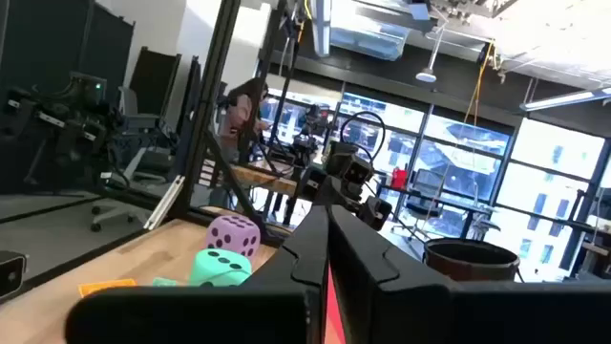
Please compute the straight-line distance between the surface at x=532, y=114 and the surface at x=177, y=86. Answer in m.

4.79

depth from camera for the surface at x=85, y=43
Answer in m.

2.74

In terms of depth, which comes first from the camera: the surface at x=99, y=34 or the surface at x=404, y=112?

surface at x=99, y=34

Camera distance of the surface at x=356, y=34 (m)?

4.16

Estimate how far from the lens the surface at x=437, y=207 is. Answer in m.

4.53

